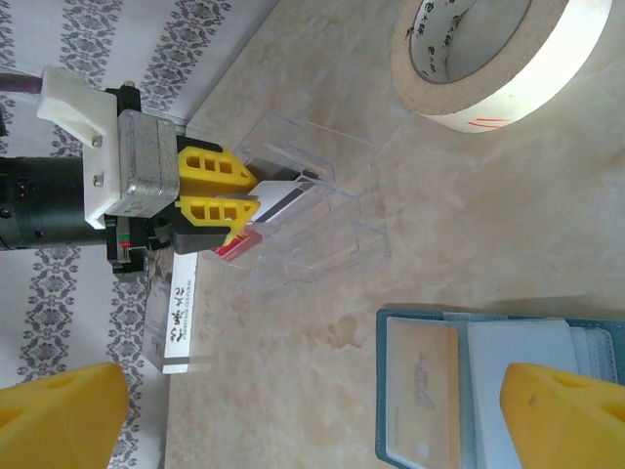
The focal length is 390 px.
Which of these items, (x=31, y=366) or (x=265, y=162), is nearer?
(x=265, y=162)

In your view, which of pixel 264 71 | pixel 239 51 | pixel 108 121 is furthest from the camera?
pixel 239 51

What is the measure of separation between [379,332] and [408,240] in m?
0.070

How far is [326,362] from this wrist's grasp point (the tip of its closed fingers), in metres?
0.255

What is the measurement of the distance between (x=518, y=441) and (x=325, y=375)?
0.262m

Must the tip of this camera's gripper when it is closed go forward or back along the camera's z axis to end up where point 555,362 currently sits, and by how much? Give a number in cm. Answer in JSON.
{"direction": "forward", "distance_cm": 8.1}

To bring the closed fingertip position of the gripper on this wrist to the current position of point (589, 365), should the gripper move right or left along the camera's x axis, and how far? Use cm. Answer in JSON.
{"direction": "right", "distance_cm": 11.8}

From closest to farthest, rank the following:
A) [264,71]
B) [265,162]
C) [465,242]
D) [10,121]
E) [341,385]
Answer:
[465,242], [265,162], [341,385], [264,71], [10,121]

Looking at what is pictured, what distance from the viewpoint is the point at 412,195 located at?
0.278 metres

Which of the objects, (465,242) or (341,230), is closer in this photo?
(465,242)

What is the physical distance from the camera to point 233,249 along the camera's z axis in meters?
0.374

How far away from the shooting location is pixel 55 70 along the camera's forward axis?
0.543ft

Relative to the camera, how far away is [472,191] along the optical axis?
0.238 m

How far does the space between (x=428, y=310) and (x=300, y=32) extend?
36.0 cm

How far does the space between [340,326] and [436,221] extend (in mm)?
126

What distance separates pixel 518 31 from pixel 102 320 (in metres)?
0.782

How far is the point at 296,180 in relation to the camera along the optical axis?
11.08 inches

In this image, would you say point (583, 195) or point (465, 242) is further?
point (465, 242)

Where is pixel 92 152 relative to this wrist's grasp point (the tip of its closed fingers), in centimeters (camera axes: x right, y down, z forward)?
(-10.6, -7.6, 8.9)

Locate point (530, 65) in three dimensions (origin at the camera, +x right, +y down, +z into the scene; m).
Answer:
(0.104, -0.083, 0.182)

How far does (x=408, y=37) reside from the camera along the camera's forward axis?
24.8 cm

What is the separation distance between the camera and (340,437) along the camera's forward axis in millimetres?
312

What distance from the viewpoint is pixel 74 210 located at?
0.222 m

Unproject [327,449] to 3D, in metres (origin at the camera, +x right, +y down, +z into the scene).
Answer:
(0.013, 0.178, 0.322)

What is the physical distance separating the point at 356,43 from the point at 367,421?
1.069ft

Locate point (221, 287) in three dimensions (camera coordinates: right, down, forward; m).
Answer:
(-0.133, 0.071, 0.560)

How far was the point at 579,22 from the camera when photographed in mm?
177
